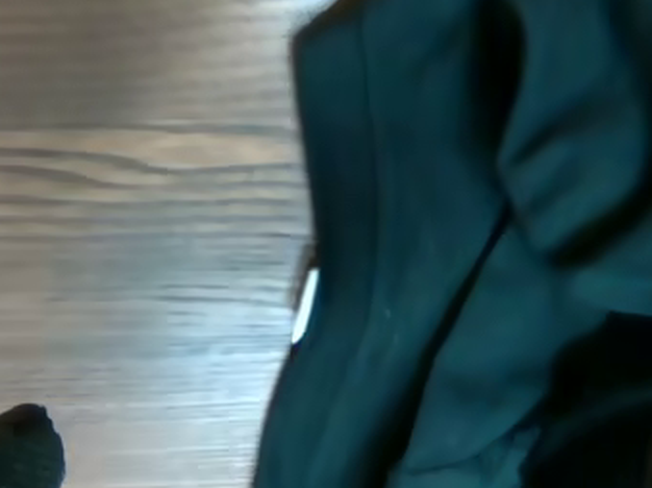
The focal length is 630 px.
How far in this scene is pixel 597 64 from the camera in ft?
0.577

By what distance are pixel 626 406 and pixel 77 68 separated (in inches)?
8.47

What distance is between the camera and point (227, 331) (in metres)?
0.211

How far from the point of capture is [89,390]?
0.716ft

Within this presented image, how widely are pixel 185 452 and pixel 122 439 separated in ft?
0.076

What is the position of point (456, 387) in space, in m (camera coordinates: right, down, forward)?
(0.047, 0.051, 0.223)

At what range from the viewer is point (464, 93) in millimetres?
179

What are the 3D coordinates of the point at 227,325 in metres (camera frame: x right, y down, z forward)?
(-0.032, 0.027, 0.210)

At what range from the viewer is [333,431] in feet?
0.749

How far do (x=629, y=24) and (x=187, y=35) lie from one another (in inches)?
4.87

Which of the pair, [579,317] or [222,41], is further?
[579,317]

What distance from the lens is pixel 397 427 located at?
23.0 cm

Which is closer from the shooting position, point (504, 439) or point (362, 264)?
point (362, 264)

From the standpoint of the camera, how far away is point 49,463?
0.319 ft

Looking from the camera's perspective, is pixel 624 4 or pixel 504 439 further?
pixel 504 439

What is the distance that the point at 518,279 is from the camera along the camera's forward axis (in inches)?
8.11

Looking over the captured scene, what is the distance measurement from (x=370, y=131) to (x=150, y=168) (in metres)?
0.065

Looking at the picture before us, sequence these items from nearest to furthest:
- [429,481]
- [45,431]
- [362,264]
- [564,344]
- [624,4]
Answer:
[45,431]
[624,4]
[362,264]
[564,344]
[429,481]

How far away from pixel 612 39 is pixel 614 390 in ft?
0.418

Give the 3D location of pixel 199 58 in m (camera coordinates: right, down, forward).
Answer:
(-0.034, -0.051, 0.170)

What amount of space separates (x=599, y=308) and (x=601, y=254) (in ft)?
0.078

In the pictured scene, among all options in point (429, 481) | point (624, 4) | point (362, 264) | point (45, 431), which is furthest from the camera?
point (429, 481)

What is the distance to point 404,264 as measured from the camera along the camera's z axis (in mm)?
200
